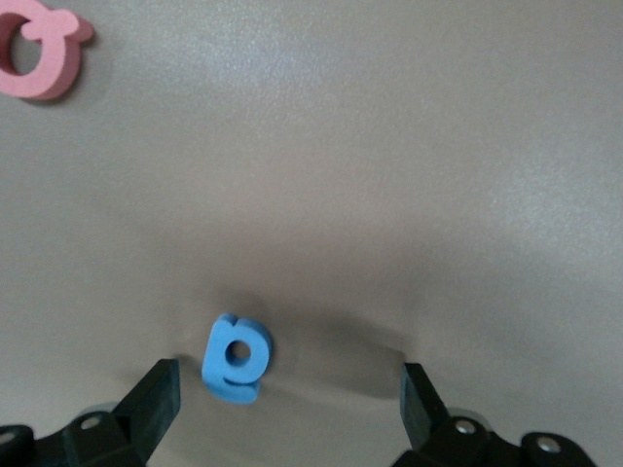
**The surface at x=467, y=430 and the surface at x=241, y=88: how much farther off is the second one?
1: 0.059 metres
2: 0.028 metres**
2

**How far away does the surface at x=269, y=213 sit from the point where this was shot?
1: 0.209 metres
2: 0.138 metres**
2

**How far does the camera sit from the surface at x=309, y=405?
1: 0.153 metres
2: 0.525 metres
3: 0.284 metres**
1

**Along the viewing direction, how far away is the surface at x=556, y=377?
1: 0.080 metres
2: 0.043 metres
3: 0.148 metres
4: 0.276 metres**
3

